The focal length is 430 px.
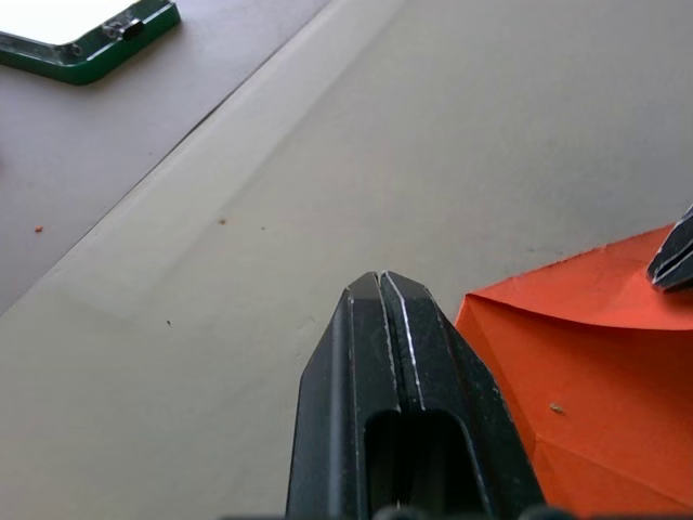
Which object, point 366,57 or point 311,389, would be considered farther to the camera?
point 366,57

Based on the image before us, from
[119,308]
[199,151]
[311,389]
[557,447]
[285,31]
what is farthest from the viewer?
[285,31]

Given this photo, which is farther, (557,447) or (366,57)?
(366,57)

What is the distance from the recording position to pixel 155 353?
139 mm

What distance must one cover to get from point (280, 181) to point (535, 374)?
0.125m

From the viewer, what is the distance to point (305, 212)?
0.174 meters

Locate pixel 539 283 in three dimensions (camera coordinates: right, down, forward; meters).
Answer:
(0.060, 0.008, 0.133)

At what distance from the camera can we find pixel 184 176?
0.194 m

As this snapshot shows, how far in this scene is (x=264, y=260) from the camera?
0.161 m

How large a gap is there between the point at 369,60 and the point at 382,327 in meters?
0.197

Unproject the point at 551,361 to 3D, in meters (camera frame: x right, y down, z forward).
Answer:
(0.056, 0.028, 0.116)

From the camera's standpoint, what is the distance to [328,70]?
0.745 ft

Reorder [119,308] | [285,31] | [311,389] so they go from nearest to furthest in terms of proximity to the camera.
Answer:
[311,389], [119,308], [285,31]

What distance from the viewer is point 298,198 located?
0.587ft

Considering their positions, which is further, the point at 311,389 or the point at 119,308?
the point at 119,308

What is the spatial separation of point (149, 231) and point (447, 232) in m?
0.119

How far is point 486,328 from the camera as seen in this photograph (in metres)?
0.123

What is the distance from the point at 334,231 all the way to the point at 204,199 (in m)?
0.061

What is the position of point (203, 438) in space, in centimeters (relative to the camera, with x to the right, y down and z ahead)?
(-4.2, 5.2, 12.2)

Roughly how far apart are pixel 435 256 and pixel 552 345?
0.159ft

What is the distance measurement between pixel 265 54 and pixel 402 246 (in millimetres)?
155

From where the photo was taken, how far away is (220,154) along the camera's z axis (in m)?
0.200

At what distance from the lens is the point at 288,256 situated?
0.162 metres
